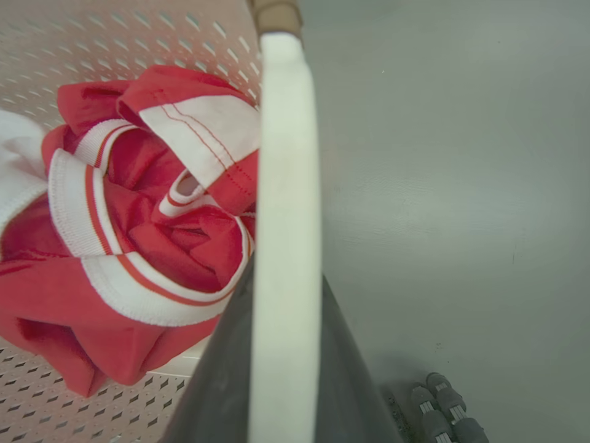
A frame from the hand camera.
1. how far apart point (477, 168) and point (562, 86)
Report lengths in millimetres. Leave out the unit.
120
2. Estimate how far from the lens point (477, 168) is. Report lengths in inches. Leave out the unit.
12.1
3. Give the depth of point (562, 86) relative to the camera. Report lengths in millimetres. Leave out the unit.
307
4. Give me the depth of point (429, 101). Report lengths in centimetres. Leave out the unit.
31.7
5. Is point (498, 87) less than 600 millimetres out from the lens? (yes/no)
Yes
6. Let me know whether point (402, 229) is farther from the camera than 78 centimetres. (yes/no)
No
